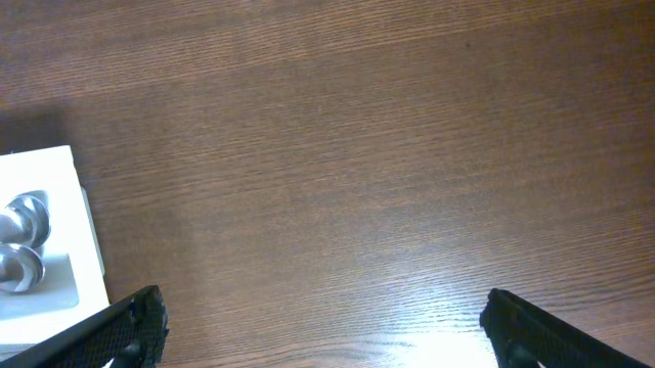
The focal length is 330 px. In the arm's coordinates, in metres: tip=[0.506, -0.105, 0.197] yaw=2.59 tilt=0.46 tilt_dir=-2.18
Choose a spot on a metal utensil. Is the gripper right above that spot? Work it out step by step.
Metal utensil: at (22, 264)
Going straight down, the gripper lands at: (318, 228)
Error right in the image ≈ -0.225 m
Error up in the image ≈ -0.024 m
Image right, in the arm's axes = (cos(yaw), sin(yaw)) = (cos(2.59), sin(2.59)) = (-0.852, 0.524)
Image up, in the arm's axes = (-sin(yaw), cos(yaw)) = (-0.524, -0.852)
Move = error right * image right + error up * image up = -0.225 * (-0.852, 0.524) + (-0.024) * (-0.524, -0.852) = (0.204, -0.097) m
New position = tip + move = (0.506, -0.105) + (0.204, -0.097) = (0.710, -0.202) m
Length of the move = sqrt(0.204^2 + (-0.097)^2) = 0.226 m
Lined up (within 0.02 m)? 0.226 >= 0.02, so no
